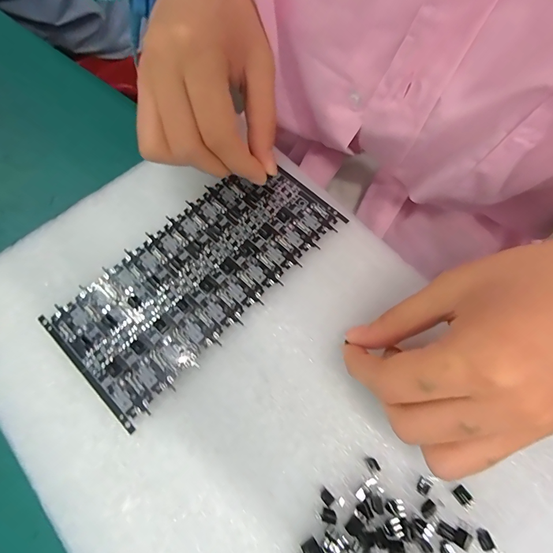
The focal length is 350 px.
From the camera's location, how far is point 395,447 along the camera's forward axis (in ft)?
0.556

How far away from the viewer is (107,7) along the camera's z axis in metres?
0.649

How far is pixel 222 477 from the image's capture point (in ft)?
0.544

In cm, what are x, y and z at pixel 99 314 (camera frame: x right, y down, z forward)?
(-9.7, 2.1, 19.3)

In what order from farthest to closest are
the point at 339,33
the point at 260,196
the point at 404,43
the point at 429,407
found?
the point at 260,196
the point at 339,33
the point at 404,43
the point at 429,407

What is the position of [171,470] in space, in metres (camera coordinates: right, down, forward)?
(-0.050, 0.092, 0.167)

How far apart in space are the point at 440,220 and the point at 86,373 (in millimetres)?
260

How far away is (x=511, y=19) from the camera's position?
0.140m

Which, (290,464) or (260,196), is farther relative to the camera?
(260,196)

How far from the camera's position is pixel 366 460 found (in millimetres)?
167

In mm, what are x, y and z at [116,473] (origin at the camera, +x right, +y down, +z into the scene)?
(-75, 93, 167)

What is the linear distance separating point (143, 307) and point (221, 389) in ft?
0.207

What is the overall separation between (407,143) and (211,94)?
0.110 metres

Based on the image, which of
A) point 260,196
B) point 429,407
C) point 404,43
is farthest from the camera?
point 260,196

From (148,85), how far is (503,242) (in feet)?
0.926

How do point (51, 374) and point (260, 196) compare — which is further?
point (260, 196)

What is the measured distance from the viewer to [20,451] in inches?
6.76

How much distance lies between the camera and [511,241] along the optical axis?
11.23 inches

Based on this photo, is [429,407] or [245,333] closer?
[429,407]

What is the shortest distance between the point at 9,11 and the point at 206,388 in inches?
29.05

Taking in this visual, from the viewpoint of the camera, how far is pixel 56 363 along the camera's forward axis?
0.610 feet

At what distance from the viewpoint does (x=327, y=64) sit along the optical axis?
0.194 meters

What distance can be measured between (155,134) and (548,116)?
7.09 inches
